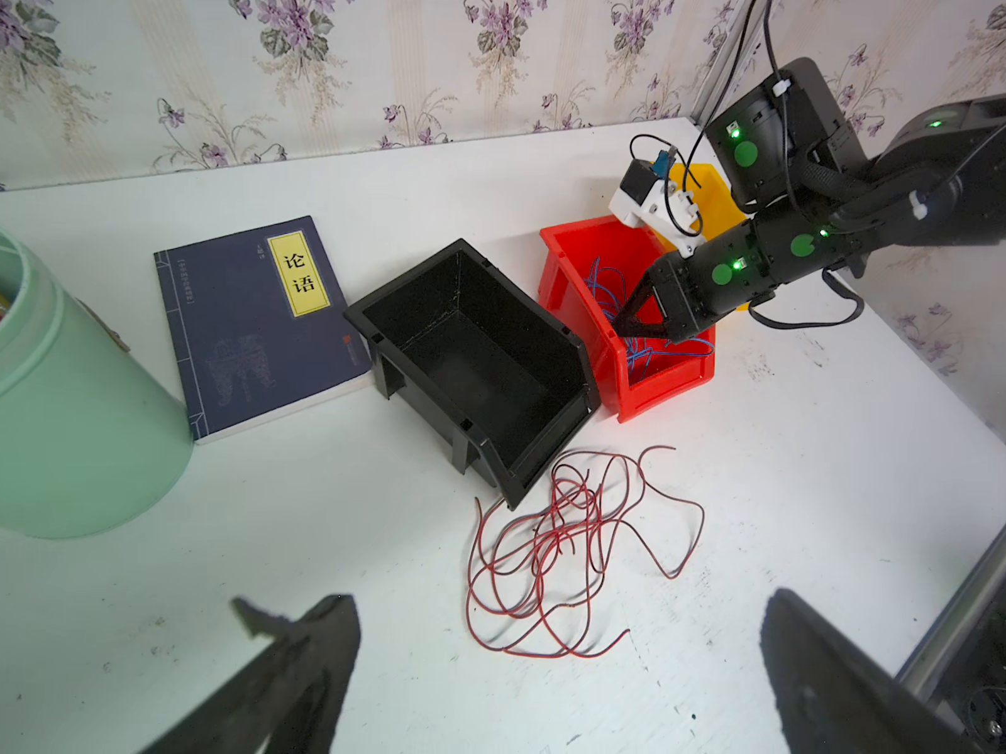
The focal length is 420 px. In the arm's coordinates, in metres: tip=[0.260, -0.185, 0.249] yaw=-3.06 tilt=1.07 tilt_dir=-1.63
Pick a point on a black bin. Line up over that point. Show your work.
Black bin: pixel (470, 349)
Where the gripper would land: (475, 652)
Error right in the image ≈ -0.029 m
Error up in the image ≈ 0.230 m
Image right, in the arm's axes = (cos(yaw), sin(yaw)) = (cos(-3.06), sin(-3.06)) = (-0.997, -0.082)
Image up, in the arm's axes = (-sin(yaw), cos(yaw)) = (0.082, -0.997)
Move = error right * image right + error up * image up = -0.029 * (-0.997, -0.082) + 0.230 * (0.082, -0.997) = (0.048, -0.227) m
Target = tip + move = (0.260, -0.185) + (0.048, -0.227) = (0.308, -0.412) m
Length of the move = sqrt(0.048^2 + (-0.227)^2) = 0.232 m
Lined up before the move (within 0.02 m)? 0.232 >= 0.02, so no
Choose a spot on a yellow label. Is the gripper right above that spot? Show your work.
Yellow label: pixel (290, 249)
Where the gripper would land: (475, 652)
Error right in the image ≈ -0.207 m
Error up in the image ≈ 0.303 m
Image right, in the arm's axes = (cos(yaw), sin(yaw)) = (cos(-3.06), sin(-3.06)) = (-0.997, -0.082)
Image up, in the arm's axes = (-sin(yaw), cos(yaw)) = (0.082, -0.997)
Move = error right * image right + error up * image up = -0.207 * (-0.997, -0.082) + 0.303 * (0.082, -0.997) = (0.231, -0.285) m
Target = tip + move = (0.260, -0.185) + (0.231, -0.285) = (0.491, -0.470) m
Length of the move = sqrt(0.231^2 + (-0.285)^2) = 0.367 m
Lined up (within 0.02 m)? 0.367 >= 0.02, so no
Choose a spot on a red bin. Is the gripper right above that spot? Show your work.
Red bin: pixel (604, 252)
Where the gripper would land: (475, 652)
Error right in the image ≈ 0.097 m
Error up in the image ≈ 0.343 m
Image right, in the arm's axes = (cos(yaw), sin(yaw)) = (cos(-3.06), sin(-3.06)) = (-0.997, -0.082)
Image up, in the arm's axes = (-sin(yaw), cos(yaw)) = (0.082, -0.997)
Move = error right * image right + error up * image up = 0.097 * (-0.997, -0.082) + 0.343 * (0.082, -0.997) = (-0.069, -0.350) m
Target = tip + move = (0.260, -0.185) + (-0.069, -0.350) = (0.191, -0.535) m
Length of the move = sqrt((-0.069)^2 + (-0.350)^2) = 0.357 m
Lined up (within 0.02 m)? 0.357 >= 0.02, so no
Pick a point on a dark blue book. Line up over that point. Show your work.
Dark blue book: pixel (269, 349)
Where the gripper would land: (475, 652)
Error right in the image ≈ -0.190 m
Error up in the image ≈ 0.199 m
Image right, in the arm's axes = (cos(yaw), sin(yaw)) = (cos(-3.06), sin(-3.06)) = (-0.997, -0.082)
Image up, in the arm's axes = (-sin(yaw), cos(yaw)) = (0.082, -0.997)
Move = error right * image right + error up * image up = -0.190 * (-0.997, -0.082) + 0.199 * (0.082, -0.997) = (0.206, -0.183) m
Target = tip + move = (0.260, -0.185) + (0.206, -0.183) = (0.466, -0.368) m
Length of the move = sqrt(0.206^2 + (-0.183)^2) = 0.276 m
Lined up before the move (within 0.02 m)? 0.276 >= 0.02, so no
